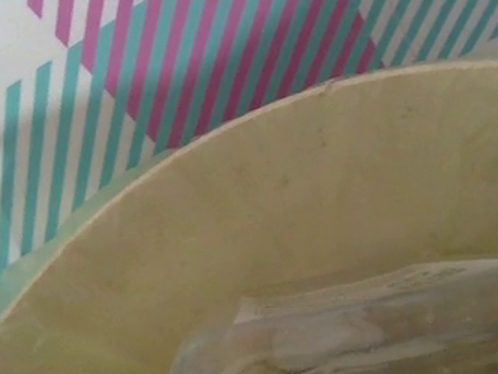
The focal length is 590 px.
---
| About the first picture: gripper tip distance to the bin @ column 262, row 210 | 9.3 cm |
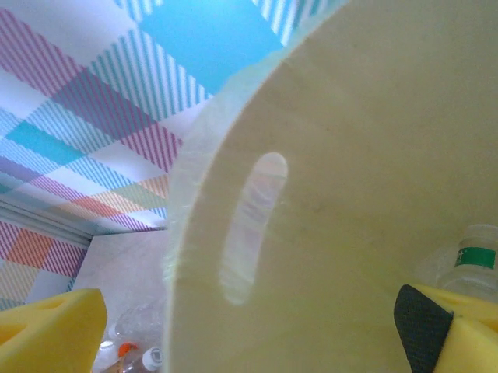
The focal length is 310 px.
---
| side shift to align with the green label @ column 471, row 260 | 21.2 cm to the right |
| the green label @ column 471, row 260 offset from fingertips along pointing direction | 16.1 cm |
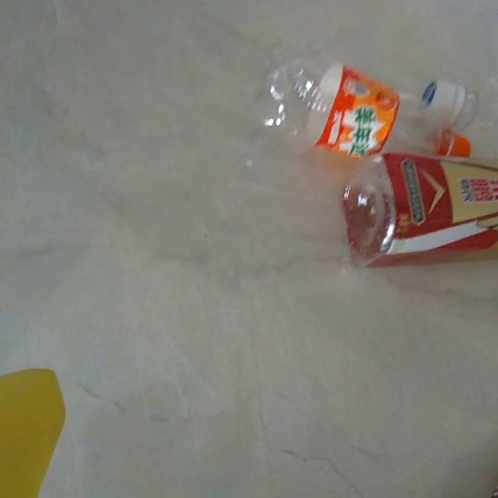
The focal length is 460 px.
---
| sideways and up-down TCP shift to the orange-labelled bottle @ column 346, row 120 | 3.6 cm to the right; 0.4 cm up |
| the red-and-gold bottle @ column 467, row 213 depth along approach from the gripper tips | 16.6 cm |
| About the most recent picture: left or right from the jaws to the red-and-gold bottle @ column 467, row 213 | Right |
